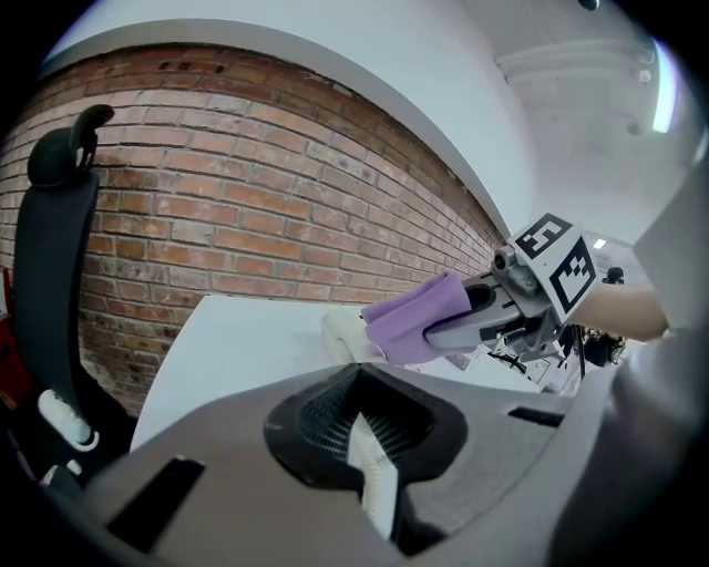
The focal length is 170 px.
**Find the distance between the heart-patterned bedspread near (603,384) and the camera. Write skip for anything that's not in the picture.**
skip

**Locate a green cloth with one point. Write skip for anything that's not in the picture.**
skip

